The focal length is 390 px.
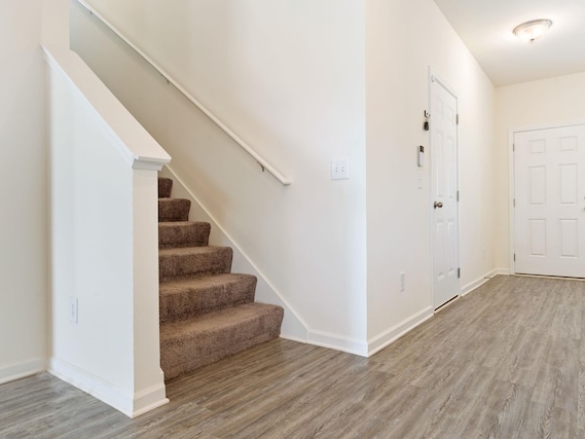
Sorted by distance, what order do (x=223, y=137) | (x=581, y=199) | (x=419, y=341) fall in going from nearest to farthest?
(x=419, y=341), (x=223, y=137), (x=581, y=199)

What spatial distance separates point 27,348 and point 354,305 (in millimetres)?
1737

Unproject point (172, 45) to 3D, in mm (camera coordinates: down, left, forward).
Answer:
(-1476, 1021, 3326)

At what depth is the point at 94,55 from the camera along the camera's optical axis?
389 centimetres

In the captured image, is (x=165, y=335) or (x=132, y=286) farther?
(x=165, y=335)

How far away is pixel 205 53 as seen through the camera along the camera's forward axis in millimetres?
3087

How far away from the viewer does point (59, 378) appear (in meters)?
1.93

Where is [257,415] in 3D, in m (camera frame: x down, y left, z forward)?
(0.79, 0.14, 1.58)

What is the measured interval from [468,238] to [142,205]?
358 centimetres

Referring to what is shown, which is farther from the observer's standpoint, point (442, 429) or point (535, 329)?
point (535, 329)

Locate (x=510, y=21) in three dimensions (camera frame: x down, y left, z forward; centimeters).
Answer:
(-182, -200, 353)

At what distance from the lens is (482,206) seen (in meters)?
4.71

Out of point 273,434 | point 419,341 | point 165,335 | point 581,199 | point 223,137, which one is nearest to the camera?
point 273,434

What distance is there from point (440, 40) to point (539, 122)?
2.53 metres

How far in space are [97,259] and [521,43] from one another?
4.46 metres

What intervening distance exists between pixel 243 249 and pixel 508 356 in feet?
5.90

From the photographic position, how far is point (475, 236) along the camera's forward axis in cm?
441

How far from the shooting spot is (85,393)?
1.77 metres

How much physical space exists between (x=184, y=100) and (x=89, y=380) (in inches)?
88.7

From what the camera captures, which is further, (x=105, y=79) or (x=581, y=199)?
(x=581, y=199)

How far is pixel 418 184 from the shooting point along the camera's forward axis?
2.97 meters

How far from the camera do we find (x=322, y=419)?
1.54 metres

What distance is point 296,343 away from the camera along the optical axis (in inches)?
96.4
